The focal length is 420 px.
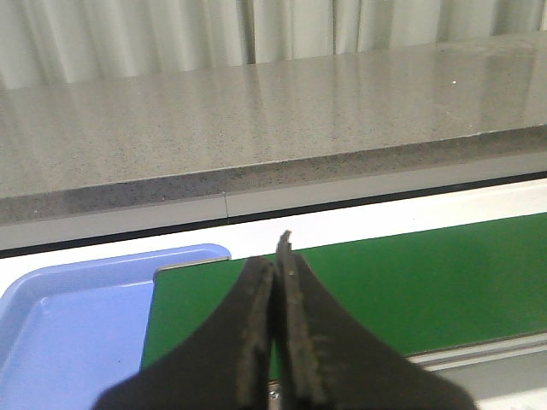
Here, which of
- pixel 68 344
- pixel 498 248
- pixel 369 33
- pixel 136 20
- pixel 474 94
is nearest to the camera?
pixel 498 248

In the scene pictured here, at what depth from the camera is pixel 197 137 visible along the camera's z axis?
0.69m

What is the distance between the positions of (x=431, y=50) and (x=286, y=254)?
111.8 centimetres

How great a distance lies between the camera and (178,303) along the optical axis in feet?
1.29

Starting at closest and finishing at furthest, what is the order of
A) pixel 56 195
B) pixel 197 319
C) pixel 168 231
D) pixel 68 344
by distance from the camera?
pixel 197 319
pixel 68 344
pixel 56 195
pixel 168 231

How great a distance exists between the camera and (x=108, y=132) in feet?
2.44

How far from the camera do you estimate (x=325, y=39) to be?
113.0 centimetres

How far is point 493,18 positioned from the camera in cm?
117.2

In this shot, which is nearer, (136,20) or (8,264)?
(8,264)

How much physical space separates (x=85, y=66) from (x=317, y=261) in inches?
37.11

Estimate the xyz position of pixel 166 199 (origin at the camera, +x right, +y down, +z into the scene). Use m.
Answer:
(-0.151, 0.019, 0.589)

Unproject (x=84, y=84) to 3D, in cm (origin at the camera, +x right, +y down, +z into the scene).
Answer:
(-48.9, -26.3, 108.8)

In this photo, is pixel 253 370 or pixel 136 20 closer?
pixel 253 370

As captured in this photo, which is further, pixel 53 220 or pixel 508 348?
pixel 53 220

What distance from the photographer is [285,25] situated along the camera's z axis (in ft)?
3.70

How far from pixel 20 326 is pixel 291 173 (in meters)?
0.37

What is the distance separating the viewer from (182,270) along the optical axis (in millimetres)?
432

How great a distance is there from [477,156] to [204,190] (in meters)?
0.40

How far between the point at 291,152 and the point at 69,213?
1.041ft

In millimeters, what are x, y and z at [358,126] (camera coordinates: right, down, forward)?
(135, -95, 673)

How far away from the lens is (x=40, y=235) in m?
0.59

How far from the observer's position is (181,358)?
69mm

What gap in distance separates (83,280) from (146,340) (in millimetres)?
192
